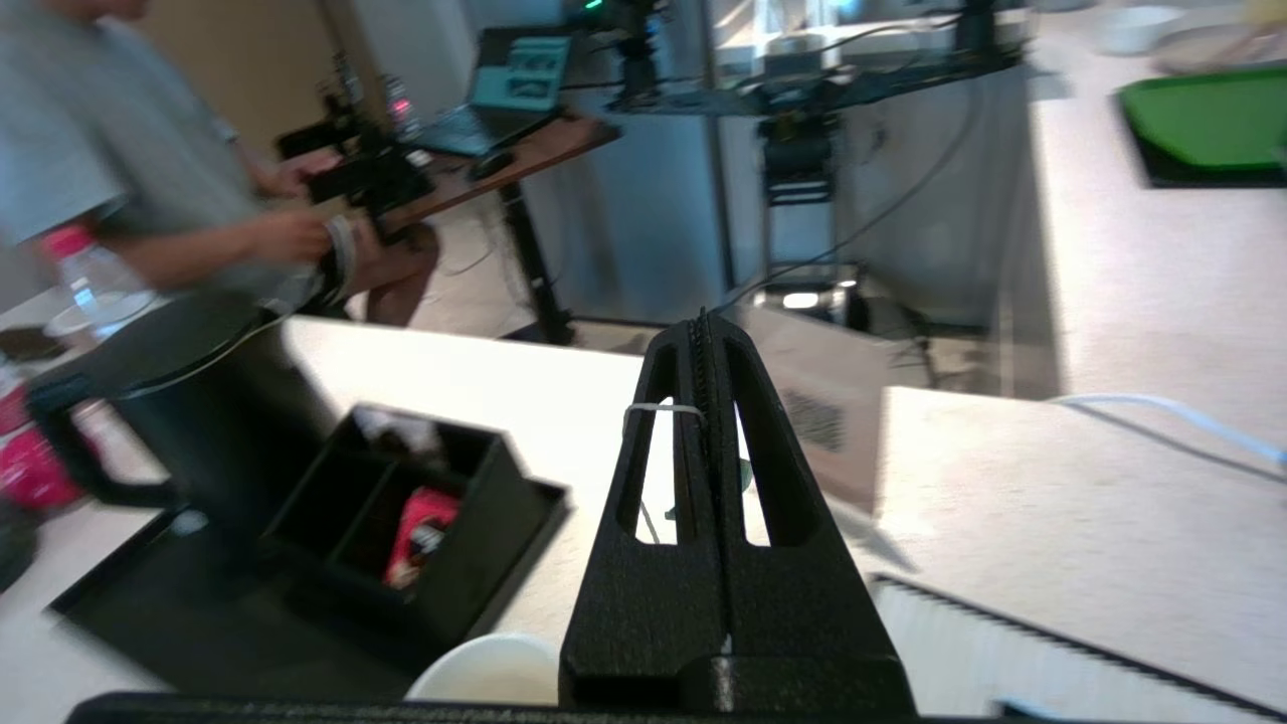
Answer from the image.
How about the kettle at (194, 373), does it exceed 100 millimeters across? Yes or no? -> Yes
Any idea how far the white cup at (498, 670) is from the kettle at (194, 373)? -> Estimated: 296 millimeters.
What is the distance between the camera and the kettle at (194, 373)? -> Roughly 436 millimeters from the viewpoint.
